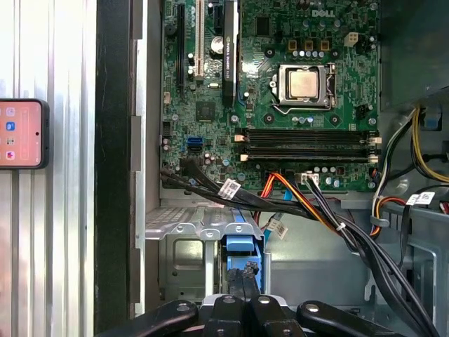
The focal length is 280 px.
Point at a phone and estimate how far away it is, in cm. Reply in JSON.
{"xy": [21, 133], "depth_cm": 31.0}
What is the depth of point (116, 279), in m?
0.153
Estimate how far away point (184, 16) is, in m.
0.308
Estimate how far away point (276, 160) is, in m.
0.307
